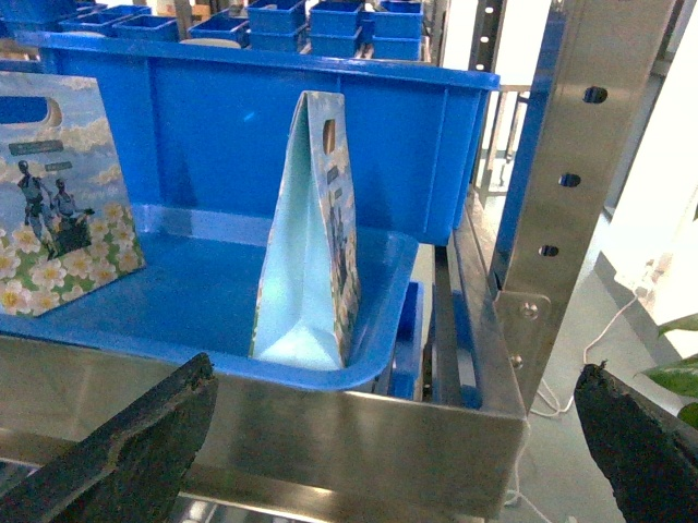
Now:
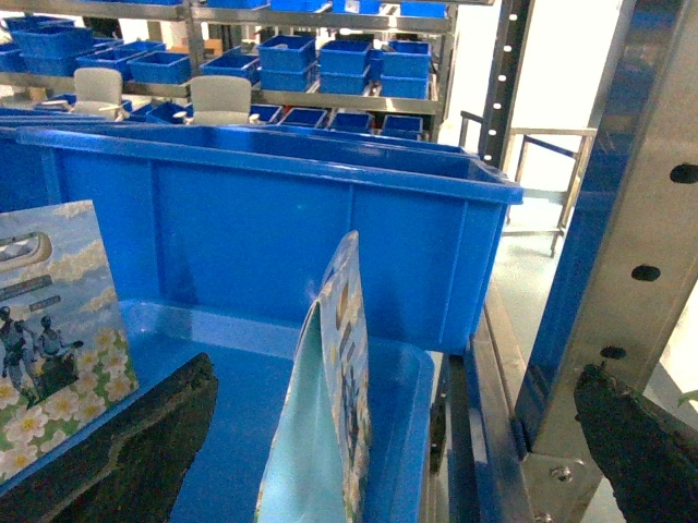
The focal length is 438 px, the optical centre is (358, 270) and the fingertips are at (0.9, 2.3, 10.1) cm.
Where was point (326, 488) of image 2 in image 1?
[316, 289]
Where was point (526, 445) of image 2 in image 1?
[498, 287]
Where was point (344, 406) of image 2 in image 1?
[332, 234]
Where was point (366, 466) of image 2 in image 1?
[355, 310]
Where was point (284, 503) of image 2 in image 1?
[281, 305]
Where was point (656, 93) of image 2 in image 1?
out of view
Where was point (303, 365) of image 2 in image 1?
[295, 165]
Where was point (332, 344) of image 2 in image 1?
[319, 155]
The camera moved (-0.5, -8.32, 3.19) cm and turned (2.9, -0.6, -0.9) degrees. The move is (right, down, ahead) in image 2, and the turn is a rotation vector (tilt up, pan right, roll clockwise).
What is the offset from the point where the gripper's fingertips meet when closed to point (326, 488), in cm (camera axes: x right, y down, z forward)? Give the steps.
In image 1: (316, 289)
Lens distortion: small
With the camera's turn undone = (316, 289) rotated by (-2.9, 0.6, 0.9) degrees = (320, 311)
Parallax in y = 311 - 488 = -177 px
Pixels from centre = 311 - 270 = 41 px
Depth = (focal length * move down - pixels from centre * move ahead) / parallax = (438 * (-8.32) - 41 * 3.19) / (-177) = (-3644.16 - 130.79) / (-177) = -3774.95 / (-177) = 21.3 cm
Right of the camera = (x - centre x) * depth / focal length = (326 - 358) * 21.3 / 438 = -1.6 cm
Down from the camera = (y - centre y) * depth / focal length = (488 - 270) * 21.3 / 438 = 10.6 cm
Offset = (right, down, depth) - fingertips = (-1.6, 10.6, 21.3) - (0.9, 2.3, 10.1) = (-2.5, 8.3, 11.2) cm
Between the fingers? no
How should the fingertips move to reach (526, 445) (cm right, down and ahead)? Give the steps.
In image 1: (498, 287)
Lens distortion: small
With the camera's turn undone = (498, 287) rotated by (-2.9, 0.6, 0.9) degrees = (503, 312)
Parallax in y = 312 - 445 = -133 px
Pixels from centre = 312 - 270 = 42 px
Depth = (focal length * move down - pixels from centre * move ahead) / parallax = (438 * (-8.32) - 42 * 3.19) / (-133) = (-3644.16 - 133.98) / (-133) = -3778.14 / (-133) = 28.4 cm
Right of the camera = (x - centre x) * depth / focal length = (526 - 358) * 28.4 / 438 = 10.9 cm
Down from the camera = (y - centre y) * depth / focal length = (445 - 270) * 28.4 / 438 = 11.3 cm
Offset = (right, down, depth) - fingertips = (10.9, 11.3, 28.4) - (0.9, 2.3, 10.1) = (10.0, 9.0, 18.3) cm
Between the fingers? no
